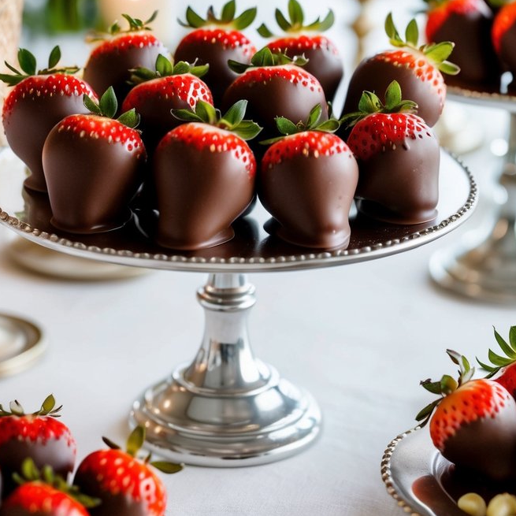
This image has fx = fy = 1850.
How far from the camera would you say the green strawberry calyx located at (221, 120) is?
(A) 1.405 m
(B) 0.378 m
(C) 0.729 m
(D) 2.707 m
C
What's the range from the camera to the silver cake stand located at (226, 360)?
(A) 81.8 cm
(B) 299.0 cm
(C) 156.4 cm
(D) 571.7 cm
A
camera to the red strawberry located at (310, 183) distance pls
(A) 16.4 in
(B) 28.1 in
B
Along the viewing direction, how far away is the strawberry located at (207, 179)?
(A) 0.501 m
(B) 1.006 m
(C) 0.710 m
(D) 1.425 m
C
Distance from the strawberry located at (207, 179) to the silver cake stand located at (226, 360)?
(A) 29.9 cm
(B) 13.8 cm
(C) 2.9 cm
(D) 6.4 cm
B
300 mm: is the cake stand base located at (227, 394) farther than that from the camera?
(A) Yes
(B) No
A
